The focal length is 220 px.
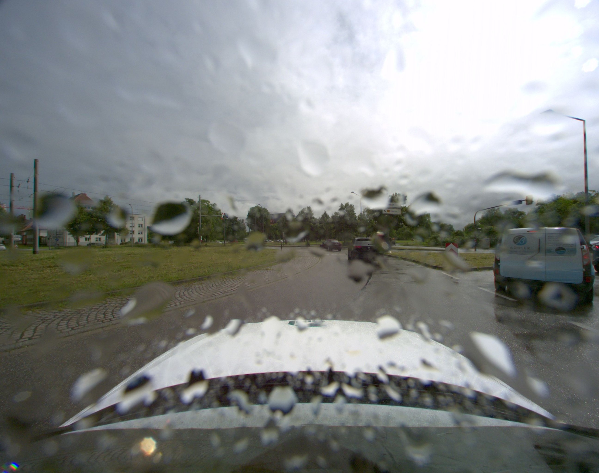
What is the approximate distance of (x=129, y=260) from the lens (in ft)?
37.4

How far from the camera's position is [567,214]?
30.4 meters

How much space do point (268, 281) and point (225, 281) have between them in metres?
1.33

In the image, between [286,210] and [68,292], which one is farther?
[286,210]

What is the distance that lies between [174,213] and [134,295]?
7547 centimetres

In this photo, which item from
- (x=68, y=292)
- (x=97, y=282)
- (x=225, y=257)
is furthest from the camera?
(x=225, y=257)

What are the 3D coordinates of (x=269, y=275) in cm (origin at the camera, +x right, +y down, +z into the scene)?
(-134, 155, 881)

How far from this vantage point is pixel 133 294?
5466mm

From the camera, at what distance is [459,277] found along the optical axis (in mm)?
8456

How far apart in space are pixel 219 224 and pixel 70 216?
36677 millimetres

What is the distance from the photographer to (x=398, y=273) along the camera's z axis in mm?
9221

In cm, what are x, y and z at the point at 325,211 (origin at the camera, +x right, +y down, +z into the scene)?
(599, -628, 6075)

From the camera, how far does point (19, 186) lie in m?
23.0

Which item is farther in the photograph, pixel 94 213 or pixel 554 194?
pixel 94 213

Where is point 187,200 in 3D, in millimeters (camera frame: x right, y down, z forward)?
(-32717, -9791, 63323)

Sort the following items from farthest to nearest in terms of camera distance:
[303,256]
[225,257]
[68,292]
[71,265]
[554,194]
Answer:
[554,194]
[303,256]
[225,257]
[71,265]
[68,292]

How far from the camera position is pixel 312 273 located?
8.95m

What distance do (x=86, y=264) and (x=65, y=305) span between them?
24.2 ft

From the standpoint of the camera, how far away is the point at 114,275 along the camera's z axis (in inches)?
285

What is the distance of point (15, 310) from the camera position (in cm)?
423

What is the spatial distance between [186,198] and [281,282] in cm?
6679

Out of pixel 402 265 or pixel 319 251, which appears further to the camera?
pixel 319 251

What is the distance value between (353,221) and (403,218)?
11166 mm
